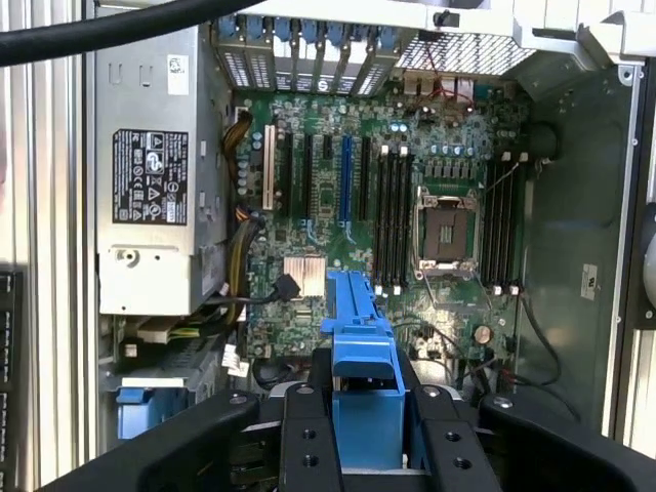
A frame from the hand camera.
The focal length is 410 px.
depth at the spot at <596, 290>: 35 cm
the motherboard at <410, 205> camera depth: 44 cm
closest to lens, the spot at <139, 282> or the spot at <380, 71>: The spot at <139, 282>
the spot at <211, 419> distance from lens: 9 cm
